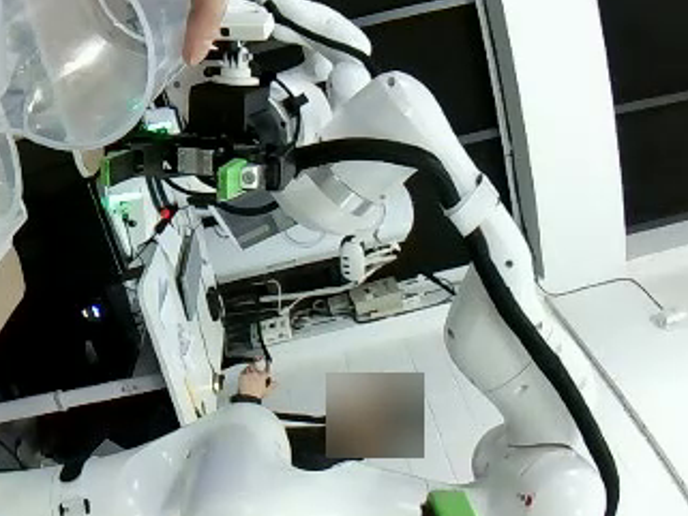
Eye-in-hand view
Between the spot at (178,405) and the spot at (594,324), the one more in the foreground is the spot at (178,405).
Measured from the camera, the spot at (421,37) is 4.45 metres away.
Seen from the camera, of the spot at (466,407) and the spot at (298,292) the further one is the spot at (298,292).
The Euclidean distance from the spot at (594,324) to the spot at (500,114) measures 1.38 metres.
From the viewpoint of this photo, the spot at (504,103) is 4.57 metres away.
